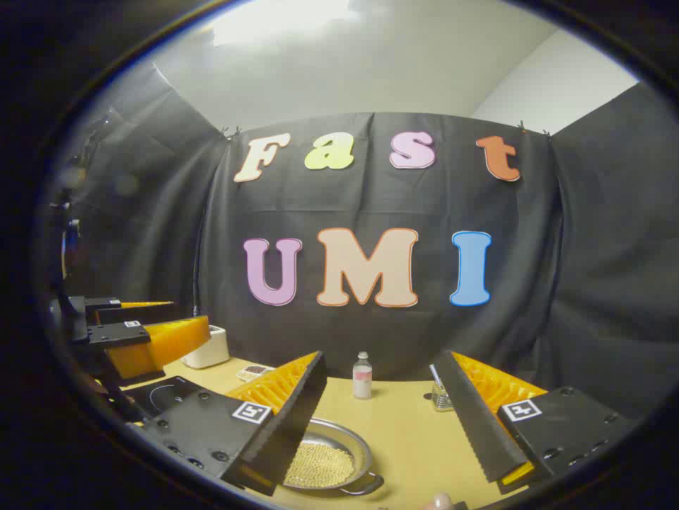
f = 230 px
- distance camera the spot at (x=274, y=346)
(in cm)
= 87.1
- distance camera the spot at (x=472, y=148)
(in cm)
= 74.4
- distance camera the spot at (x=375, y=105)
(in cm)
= 166.8
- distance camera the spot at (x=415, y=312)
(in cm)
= 74.8
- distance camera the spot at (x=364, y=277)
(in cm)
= 80.5
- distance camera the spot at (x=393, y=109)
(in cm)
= 168.5
